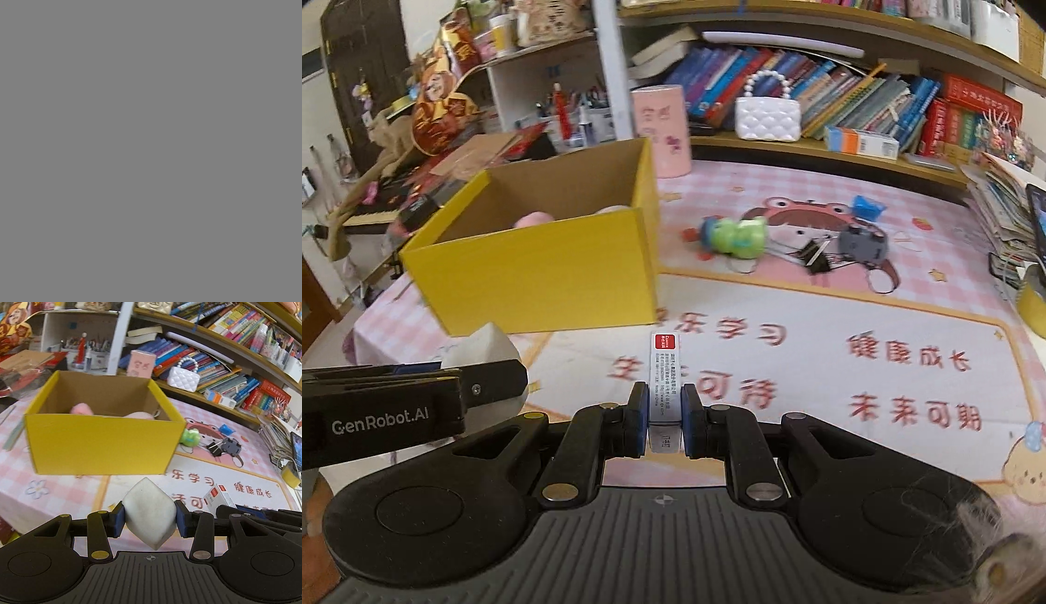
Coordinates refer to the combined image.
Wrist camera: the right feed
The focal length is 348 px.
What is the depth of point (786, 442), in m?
0.081
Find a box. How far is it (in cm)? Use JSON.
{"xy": [543, 278], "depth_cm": 28.2}
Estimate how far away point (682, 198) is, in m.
0.514
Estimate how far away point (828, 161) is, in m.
0.572
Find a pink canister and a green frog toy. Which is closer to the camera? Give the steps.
Pink canister: at (662, 129), depth ≈ 52.4 cm
Green frog toy: at (736, 236), depth ≈ 36.3 cm
Depths: 36.3 < 52.4
Closer to the camera: green frog toy
